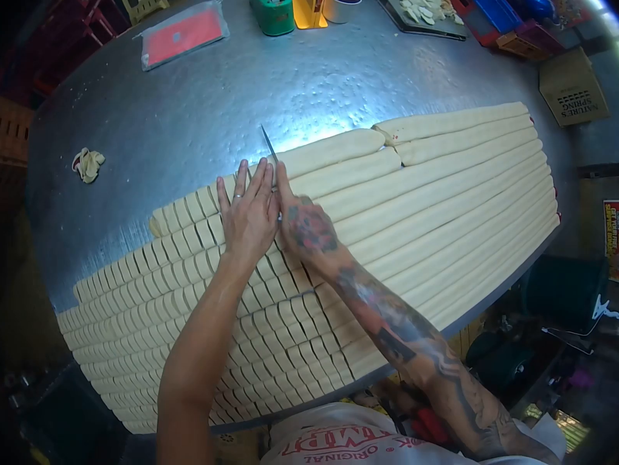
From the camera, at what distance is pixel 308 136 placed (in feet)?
1.517

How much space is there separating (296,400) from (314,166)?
523 mm

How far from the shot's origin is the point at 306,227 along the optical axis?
353 mm

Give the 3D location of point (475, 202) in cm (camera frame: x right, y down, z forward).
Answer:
(42.2, -7.8, 49.9)

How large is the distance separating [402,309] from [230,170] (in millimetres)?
395

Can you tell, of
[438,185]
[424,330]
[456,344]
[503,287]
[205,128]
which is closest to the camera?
[424,330]

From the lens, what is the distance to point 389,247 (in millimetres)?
476

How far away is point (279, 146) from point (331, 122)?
0.123m

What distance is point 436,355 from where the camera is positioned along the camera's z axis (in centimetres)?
25.5

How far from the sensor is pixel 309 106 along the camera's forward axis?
18.08 inches

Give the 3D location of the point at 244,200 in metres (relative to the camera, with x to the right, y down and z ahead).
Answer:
(-0.110, -0.054, 0.394)

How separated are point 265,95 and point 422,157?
373 mm

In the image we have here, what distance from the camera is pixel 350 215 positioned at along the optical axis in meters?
0.463

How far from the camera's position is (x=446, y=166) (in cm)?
48.1

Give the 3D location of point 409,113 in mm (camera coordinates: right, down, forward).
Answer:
(239, -289, 487)

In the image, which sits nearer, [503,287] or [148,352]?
[148,352]

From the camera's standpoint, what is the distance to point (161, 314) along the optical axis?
0.401 metres

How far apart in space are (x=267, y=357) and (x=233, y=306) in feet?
0.610

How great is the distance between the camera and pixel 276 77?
17.53 inches

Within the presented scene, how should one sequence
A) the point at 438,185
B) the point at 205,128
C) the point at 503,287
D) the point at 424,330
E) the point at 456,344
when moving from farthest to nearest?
the point at 456,344, the point at 503,287, the point at 438,185, the point at 205,128, the point at 424,330

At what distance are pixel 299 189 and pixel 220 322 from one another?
0.274 m

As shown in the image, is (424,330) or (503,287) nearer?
(424,330)
